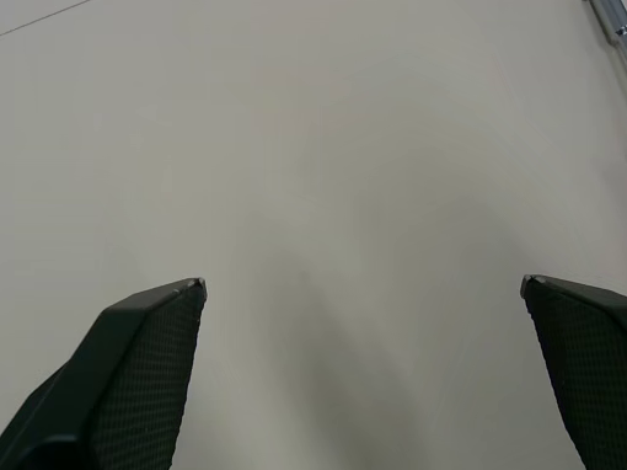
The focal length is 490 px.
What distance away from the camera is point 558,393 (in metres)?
0.085

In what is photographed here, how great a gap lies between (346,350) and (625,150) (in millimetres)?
138

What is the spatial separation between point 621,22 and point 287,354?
0.665 feet

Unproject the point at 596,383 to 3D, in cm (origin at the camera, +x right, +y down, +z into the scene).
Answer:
(4.4, 2.3, 7.3)

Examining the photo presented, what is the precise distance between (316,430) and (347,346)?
0.097ft

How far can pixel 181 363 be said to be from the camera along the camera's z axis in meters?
0.088

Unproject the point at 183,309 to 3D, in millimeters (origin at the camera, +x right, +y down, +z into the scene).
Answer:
(-24, 14, 90)

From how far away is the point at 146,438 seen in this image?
70 mm

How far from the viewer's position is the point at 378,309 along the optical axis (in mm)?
173

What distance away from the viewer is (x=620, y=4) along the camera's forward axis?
0.213 meters

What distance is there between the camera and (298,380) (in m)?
0.165

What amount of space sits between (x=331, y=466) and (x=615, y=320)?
111mm

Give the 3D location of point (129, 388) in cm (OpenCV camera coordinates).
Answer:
(-2.5, 2.0, 6.5)

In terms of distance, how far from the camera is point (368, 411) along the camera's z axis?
158 millimetres

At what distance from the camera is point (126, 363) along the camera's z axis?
0.064 meters

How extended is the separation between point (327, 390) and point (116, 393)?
111 mm

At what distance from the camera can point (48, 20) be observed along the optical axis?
0.275 meters
